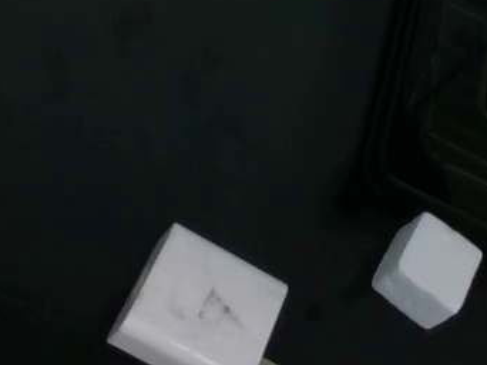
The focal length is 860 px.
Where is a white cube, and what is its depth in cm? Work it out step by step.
Pixel: (429, 264)
Edges: (401, 311), (454, 231)
Apparent size = √((454 - 401)² + (311 - 231)²) = 96 px
Actual size ≈ 4.4 cm
Distance = focal length · actual size / apparent size = 860 · 4.4 / 96 = 39.4 cm
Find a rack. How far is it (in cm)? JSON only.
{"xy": [483, 136], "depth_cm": 45.4}
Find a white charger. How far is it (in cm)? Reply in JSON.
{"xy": [198, 317], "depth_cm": 32.0}
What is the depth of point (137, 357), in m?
0.329
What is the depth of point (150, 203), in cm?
36.9
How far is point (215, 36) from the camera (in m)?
0.436
